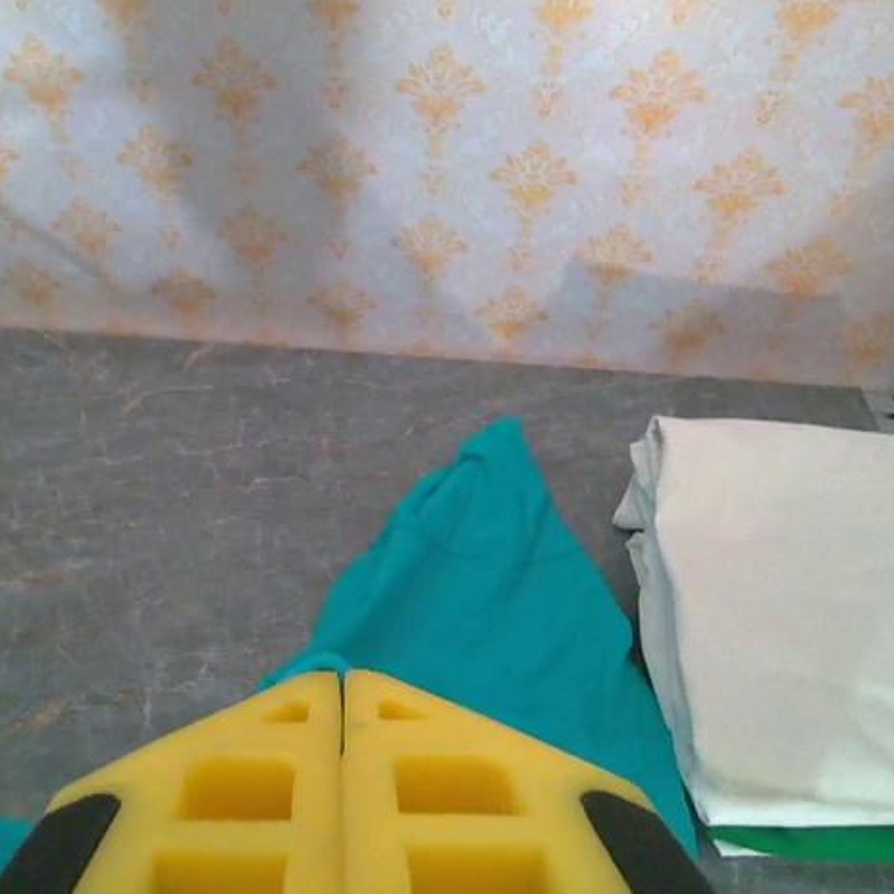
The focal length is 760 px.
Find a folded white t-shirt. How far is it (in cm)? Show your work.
Pixel: (800, 625)
Edges: (783, 424), (783, 827)
Size in pixels = 827 - 424 = 403 px
Physical size: about 22.2 cm
Depth = focal length * physical size / size in pixels = 760 * 22.2 / 403 = 41.9 cm
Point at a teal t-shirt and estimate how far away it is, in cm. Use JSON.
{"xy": [492, 586], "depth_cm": 48.2}
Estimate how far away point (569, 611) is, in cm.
47.0
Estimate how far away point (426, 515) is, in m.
0.502
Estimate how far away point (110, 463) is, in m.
0.578
